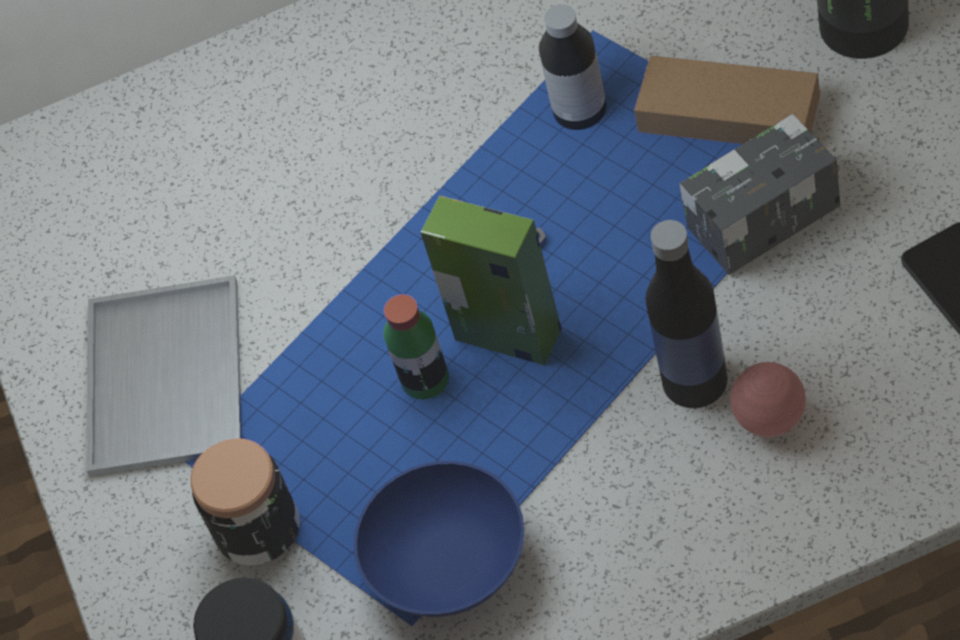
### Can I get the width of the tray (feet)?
The tray has a width of 0.5 feet.

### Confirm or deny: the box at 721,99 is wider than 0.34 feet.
No.

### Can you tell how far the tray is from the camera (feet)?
Seen from the camera, the tray lies at a depth of 7.8 feet.

